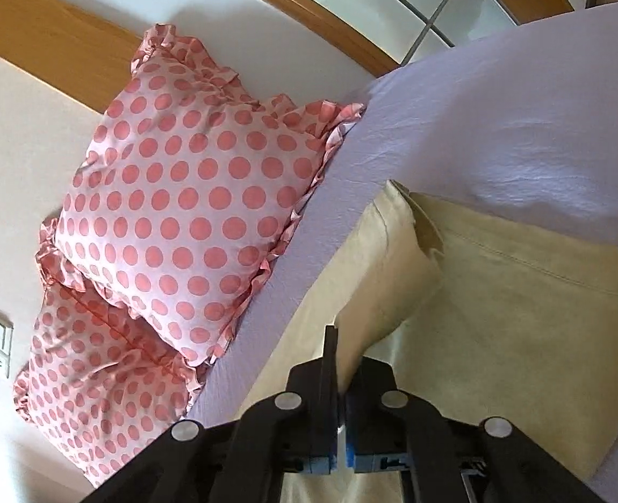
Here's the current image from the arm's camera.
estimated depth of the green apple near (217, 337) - not found
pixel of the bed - (582, 115)
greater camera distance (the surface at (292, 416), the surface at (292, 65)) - the surface at (292, 65)
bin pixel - not in frame
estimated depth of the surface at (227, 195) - 0.399 m
